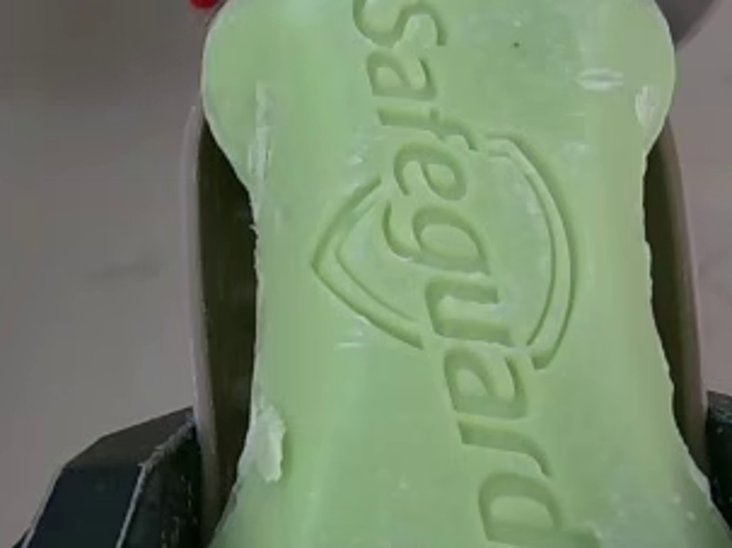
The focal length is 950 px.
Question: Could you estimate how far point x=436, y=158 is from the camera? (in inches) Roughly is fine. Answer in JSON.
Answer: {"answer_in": 3}

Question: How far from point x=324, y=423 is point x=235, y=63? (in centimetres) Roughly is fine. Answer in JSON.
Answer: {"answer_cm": 4}

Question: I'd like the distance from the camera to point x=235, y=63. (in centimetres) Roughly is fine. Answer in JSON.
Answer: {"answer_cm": 10}

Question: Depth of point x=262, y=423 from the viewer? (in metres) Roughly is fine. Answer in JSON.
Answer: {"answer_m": 0.08}

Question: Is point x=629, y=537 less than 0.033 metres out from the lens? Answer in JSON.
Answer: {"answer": false}

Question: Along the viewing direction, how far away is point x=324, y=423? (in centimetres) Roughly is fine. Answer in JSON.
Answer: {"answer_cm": 8}

